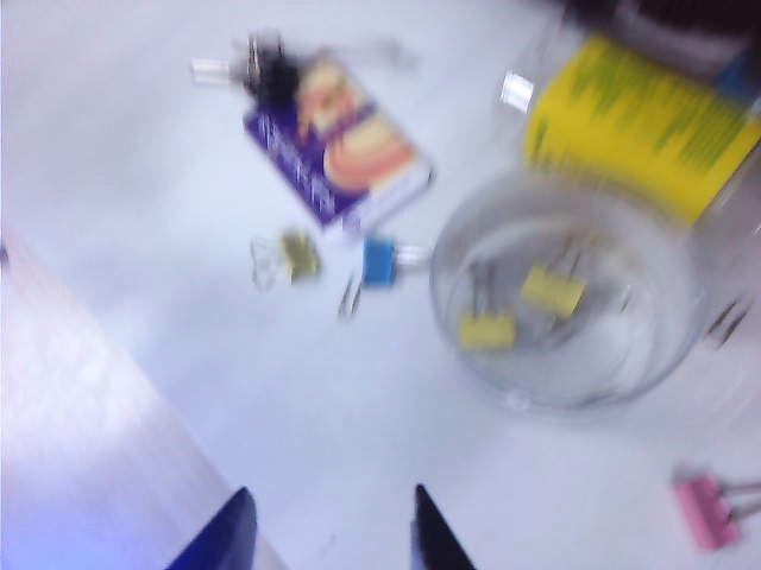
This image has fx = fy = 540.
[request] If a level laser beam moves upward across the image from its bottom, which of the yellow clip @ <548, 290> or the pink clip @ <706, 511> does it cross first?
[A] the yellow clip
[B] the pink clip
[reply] [B]
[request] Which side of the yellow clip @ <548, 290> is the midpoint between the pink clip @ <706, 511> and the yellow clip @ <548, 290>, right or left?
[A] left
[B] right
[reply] [B]
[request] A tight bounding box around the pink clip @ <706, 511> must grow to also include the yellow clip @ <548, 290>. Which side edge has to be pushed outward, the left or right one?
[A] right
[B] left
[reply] [B]
